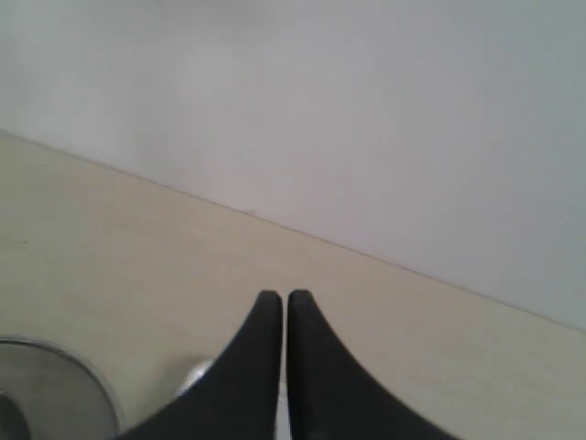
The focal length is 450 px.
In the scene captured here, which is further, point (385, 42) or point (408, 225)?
point (408, 225)

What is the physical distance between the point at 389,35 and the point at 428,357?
35.4 cm

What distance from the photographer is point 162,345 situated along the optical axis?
47.2 cm

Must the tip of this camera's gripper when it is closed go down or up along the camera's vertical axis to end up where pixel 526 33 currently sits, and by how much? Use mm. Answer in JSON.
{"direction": "up", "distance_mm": 180}

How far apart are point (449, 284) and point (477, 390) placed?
0.512 ft

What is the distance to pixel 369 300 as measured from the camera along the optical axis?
1.881ft

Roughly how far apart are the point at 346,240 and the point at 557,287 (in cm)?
27.3

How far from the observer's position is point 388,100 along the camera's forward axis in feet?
1.627

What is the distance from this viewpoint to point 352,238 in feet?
2.107

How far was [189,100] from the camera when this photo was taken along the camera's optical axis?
22.72 inches

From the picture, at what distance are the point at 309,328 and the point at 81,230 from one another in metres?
0.540

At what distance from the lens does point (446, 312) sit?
0.580m

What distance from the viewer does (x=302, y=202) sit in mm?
629

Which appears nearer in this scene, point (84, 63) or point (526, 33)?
point (526, 33)

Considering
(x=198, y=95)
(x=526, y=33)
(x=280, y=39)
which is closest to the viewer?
(x=526, y=33)

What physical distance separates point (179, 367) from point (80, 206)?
27.1 cm

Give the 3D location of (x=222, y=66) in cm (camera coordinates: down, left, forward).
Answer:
(-15.8, 8.1, 53.5)

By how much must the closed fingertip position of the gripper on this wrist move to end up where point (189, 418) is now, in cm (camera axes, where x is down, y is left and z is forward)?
(-0.2, 1.3, -5.7)

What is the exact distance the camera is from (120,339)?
18.33 inches

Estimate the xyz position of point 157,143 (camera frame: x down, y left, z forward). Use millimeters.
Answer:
(-80, 189, 636)

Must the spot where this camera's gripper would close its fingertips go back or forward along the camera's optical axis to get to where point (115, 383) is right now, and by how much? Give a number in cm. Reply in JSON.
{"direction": "forward", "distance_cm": 31.0}

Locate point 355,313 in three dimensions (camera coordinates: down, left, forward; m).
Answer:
(0.137, -0.078, 0.552)

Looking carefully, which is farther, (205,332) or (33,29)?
(33,29)

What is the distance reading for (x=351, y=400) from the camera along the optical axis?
0.070 meters

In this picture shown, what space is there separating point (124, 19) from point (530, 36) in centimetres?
43.4

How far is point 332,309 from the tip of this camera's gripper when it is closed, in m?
0.445

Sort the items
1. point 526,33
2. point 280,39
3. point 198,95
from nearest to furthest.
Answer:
point 526,33 → point 280,39 → point 198,95
